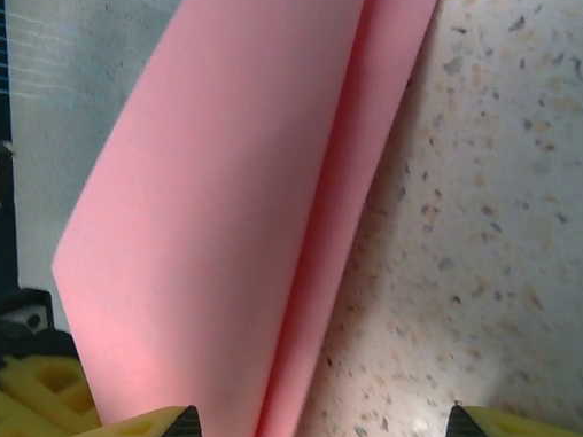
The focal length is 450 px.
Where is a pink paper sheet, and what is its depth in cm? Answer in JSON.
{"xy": [181, 246], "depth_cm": 9.6}
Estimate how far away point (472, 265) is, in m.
0.096
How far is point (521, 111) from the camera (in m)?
0.087
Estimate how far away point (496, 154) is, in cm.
9.1
